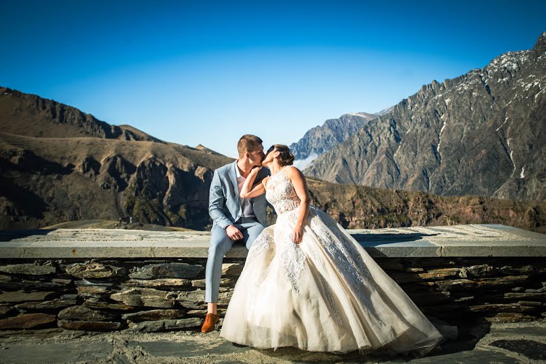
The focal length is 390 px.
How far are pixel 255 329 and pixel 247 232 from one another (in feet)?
3.94

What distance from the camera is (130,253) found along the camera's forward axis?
4184 millimetres

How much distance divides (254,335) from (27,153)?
85903 millimetres

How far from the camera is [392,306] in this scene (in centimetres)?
366

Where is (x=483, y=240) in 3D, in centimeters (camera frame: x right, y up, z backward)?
(252, -70, -469)

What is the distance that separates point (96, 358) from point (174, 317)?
0.88m

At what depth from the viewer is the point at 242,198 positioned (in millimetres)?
4688

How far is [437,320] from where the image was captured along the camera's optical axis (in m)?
4.36

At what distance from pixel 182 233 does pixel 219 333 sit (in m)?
2.13

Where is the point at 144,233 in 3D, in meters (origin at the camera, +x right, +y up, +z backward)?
(-1.86, -0.74, -5.67)

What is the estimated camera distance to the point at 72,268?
4.23m

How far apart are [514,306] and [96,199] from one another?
8178cm

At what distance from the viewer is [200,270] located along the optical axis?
14.0 ft

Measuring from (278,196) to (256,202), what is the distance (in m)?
0.56

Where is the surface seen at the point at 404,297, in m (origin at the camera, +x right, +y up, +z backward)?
(1.26, -1.10, -3.72)

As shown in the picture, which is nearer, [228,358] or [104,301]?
[228,358]

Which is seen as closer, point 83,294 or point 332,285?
point 332,285

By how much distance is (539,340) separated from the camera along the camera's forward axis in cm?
399

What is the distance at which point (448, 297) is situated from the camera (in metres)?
4.43

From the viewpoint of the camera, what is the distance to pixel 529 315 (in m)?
4.52
